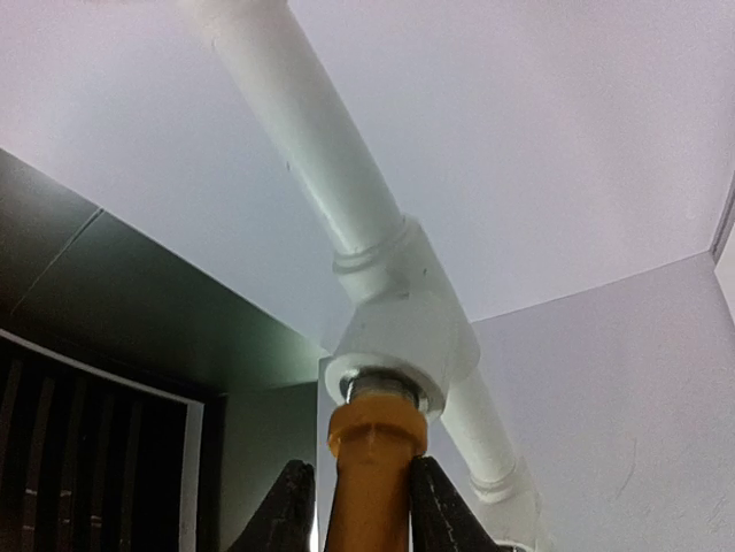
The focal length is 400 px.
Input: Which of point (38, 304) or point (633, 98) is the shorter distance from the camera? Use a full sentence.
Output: Comparing point (38, 304) with point (633, 98), the nearer to the camera is point (633, 98).
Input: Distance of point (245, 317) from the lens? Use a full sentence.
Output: The distance between the lens and point (245, 317) is 937 millimetres.
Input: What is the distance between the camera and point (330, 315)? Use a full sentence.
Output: The distance between the camera and point (330, 315) comes out to 836 millimetres.
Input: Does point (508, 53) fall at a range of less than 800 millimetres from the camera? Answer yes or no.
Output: Yes
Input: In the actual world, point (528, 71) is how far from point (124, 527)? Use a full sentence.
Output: The estimated distance from point (124, 527) to point (528, 71) is 1899 millimetres.
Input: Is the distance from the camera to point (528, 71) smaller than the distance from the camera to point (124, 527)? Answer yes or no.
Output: Yes
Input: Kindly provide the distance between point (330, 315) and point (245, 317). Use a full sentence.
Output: Between point (330, 315) and point (245, 317), the distance is 240 millimetres.
